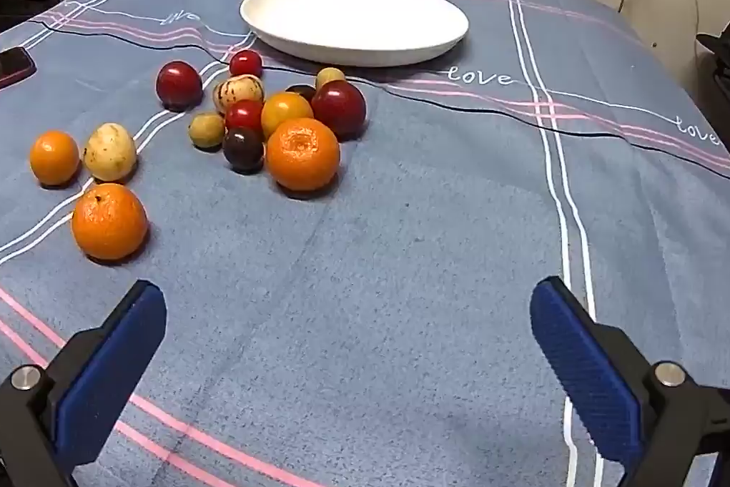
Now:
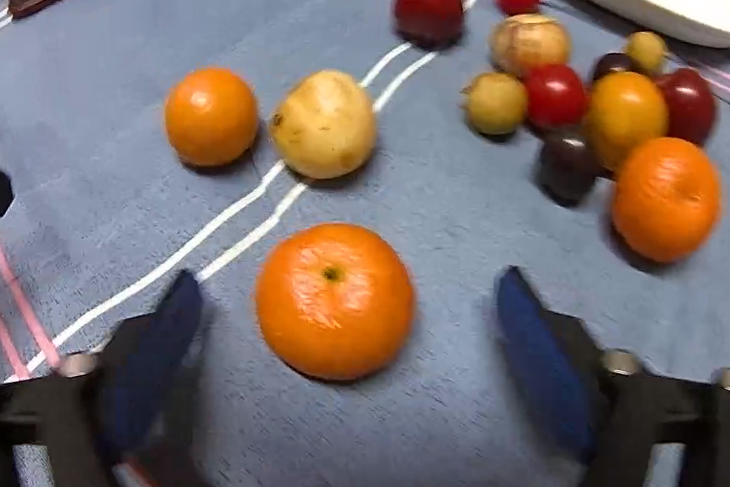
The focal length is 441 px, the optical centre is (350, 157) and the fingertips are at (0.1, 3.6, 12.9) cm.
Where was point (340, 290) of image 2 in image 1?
[103, 204]
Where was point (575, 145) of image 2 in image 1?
[239, 137]
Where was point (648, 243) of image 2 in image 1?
[287, 180]
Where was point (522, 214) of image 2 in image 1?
[216, 182]
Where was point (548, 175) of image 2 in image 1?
[229, 158]
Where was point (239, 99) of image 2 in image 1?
[68, 144]
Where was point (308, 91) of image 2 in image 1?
[97, 134]
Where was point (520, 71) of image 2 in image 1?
[225, 109]
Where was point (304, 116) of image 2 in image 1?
[96, 146]
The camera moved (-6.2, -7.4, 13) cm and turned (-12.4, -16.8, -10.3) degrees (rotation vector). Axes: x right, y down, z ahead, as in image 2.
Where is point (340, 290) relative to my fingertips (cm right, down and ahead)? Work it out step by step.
Match in image 1: (103, 204)
Lens distortion: significant, but it mostly cancels in the depth
With the camera's turn undone = (103, 204) rotated by (12.4, 16.8, 10.3) degrees = (255, 78)
Disparity in y = 78 - 290 = -212 px
Pixels from centre = 78 - 157 = -79 px
Depth = (focal length * move down - pixels from centre * move ahead) / disparity = (441 * (-7.4) - (-79) * 13) / (-212) = (-3263.4 - (-1027)) / (-212) = -2236.4 / (-212) = 10.5 cm
Right of the camera = (x - centre x) * depth / focal length = (340 - 350) * 10.5 / 441 = -0.2 cm
Down from the camera = (y - centre y) * depth / focal length = (290 - 157) * 10.5 / 441 = 3.2 cm
Offset = (right, down, depth) - fingertips = (-0.2, 3.2, 10.5) - (0.1, 3.6, 12.9) = (-0.3, -0.4, -2.4) cm
Would the fingertips close on that exact spot? yes
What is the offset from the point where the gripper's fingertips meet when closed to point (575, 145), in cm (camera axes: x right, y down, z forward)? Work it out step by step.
Match in image 1: (239, 137)
Lens distortion: too large to triangulate
Estimated depth ~ 14.3 cm
Right of the camera ~ 8.0 cm
Down from the camera ~ -0.4 cm
Offset = (right, down, depth) - fingertips = (8.0, -0.4, 14.3) - (0.1, 3.6, 12.9) = (7.9, -4.0, 1.4) cm
Would the fingertips close on that exact spot? no
